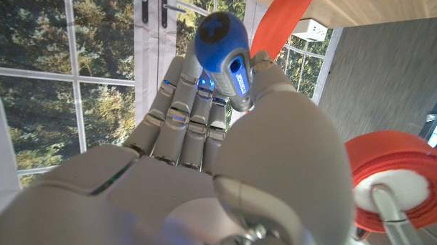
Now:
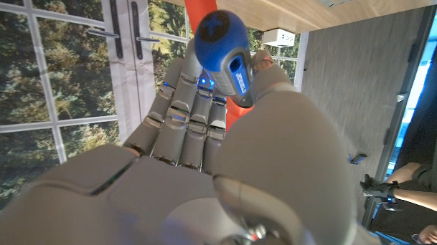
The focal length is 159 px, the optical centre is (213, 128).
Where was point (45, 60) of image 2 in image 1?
[73, 12]
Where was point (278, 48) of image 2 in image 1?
[306, 42]
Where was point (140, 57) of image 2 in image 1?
[164, 26]
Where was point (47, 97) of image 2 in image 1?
[71, 51]
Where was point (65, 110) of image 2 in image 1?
[87, 67]
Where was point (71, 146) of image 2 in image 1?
[88, 103]
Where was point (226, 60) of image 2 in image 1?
moved
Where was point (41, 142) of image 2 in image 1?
[61, 93]
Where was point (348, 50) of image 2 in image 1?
[381, 58]
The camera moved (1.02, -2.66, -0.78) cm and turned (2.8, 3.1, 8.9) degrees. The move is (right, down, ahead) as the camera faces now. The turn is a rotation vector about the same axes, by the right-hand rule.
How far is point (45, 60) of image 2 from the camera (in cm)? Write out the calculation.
In image 1: (73, 12)
Lens distortion: small, but non-square pixels can throw off triangulation
Estimated depth: about 32.0 cm
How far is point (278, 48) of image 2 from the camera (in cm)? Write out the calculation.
In image 1: (306, 42)
Lens distortion: small, but non-square pixels can throw off triangulation
Estimated depth: about 79.1 cm
